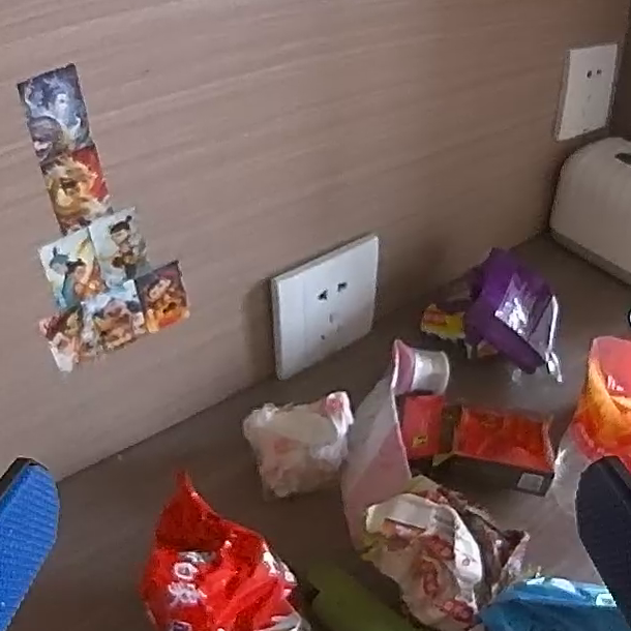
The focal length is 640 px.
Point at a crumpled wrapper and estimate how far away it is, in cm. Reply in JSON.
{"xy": [441, 549], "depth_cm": 27.3}
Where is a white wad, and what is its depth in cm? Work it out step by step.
Position in the image: (301, 441)
Opposite edges: (294, 404), (312, 492)
Size in the image = sqrt((312 - 294)^2 + (492 - 404)^2) = 90 px
Physical size: about 5.3 cm
Depth = focal length * physical size / size in the image = 640 * 5.3 / 90 = 37.7 cm
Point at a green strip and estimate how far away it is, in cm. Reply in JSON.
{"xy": [379, 627], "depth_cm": 27.4}
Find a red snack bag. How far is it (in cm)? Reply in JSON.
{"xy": [234, 601], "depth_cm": 26.5}
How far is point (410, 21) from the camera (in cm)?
35.9
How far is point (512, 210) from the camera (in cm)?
53.4
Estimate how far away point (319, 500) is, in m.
0.363
